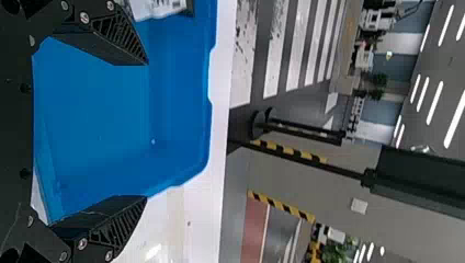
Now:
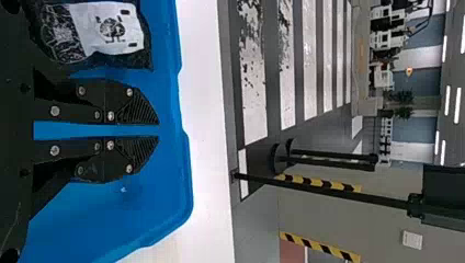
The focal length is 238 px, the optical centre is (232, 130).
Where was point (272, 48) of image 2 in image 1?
[266, 13]
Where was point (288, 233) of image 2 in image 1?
[256, 193]
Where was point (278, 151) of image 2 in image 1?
[257, 118]
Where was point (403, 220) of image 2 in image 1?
[355, 189]
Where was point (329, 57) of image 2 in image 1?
[318, 31]
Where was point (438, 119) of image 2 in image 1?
[403, 105]
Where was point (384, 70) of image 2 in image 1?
[367, 51]
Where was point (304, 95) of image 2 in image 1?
[289, 67]
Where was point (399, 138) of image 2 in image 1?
[367, 118]
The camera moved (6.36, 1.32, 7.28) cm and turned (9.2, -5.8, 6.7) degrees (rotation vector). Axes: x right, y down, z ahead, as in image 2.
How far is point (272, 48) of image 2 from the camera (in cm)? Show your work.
Match in image 1: (266, 13)
Lens distortion: small
Corrected for the turn = (266, 13) rotated by (-9.2, 5.8, -6.7) degrees = (277, 52)
Shift in x = 277 − 272 = 5 px, too small to triangulate
Depth ≈ 230.7 cm
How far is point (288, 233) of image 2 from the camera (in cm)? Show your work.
Match in image 1: (256, 193)
Lens distortion: small
Corrected for the turn = (256, 193) rotated by (-9.2, 5.8, -6.7) degrees = (293, 233)
Shift in x = 293 − 288 = 5 px, too small to triangulate
Depth ≈ 250.7 cm
